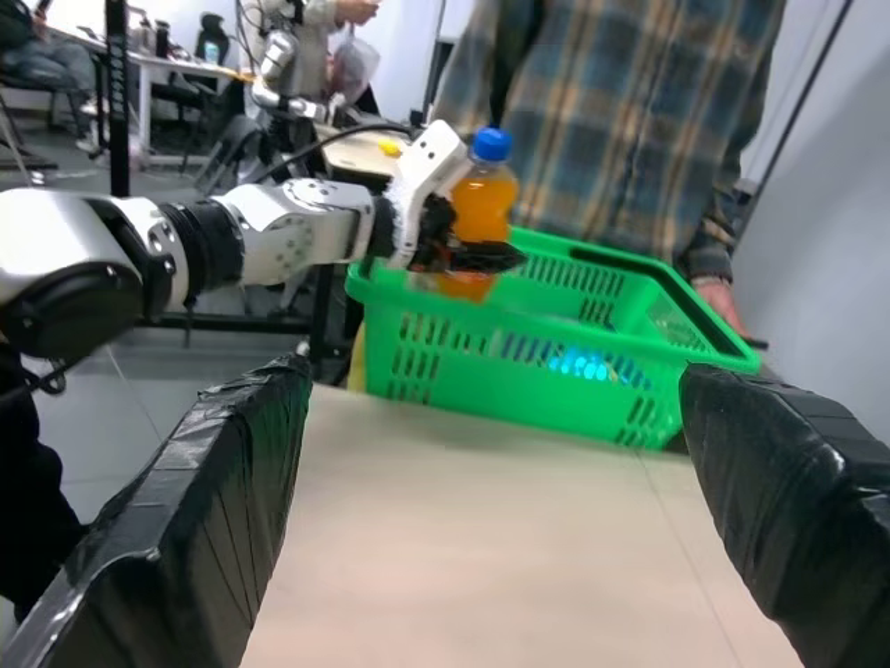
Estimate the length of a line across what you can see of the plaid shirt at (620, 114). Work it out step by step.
Real size ≈ 44.4 cm
Edges: (443, 80), (748, 140)
Size in pixels = sqrt((748 - 443)^2 + (140 - 80)^2) = 311 px
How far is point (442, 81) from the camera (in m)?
0.730
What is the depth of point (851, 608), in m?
0.061
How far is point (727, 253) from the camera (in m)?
0.788
